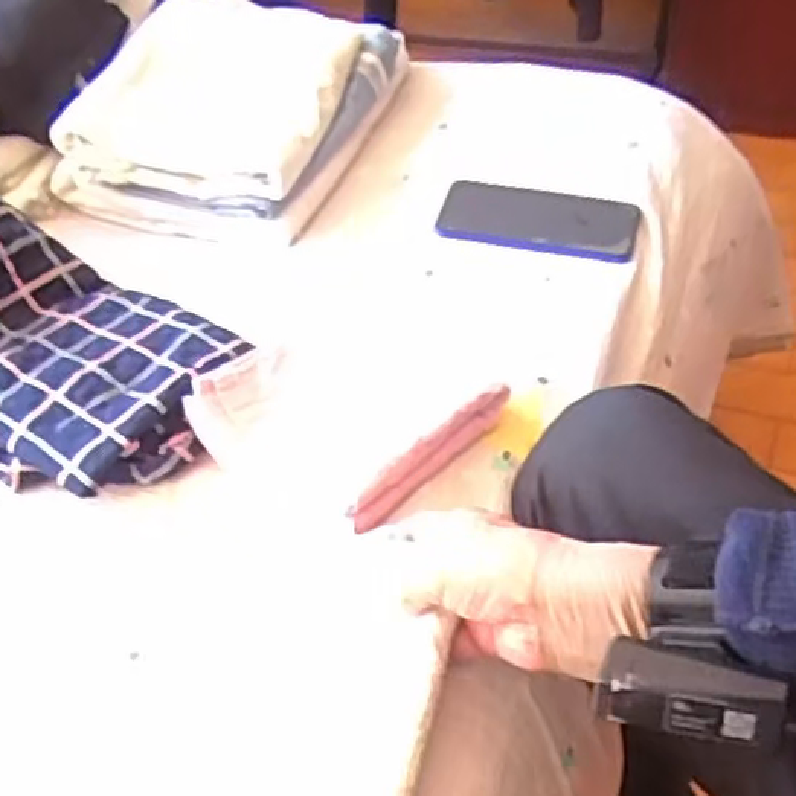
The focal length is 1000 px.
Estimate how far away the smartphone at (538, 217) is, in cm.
83.8
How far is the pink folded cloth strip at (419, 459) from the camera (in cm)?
64.0
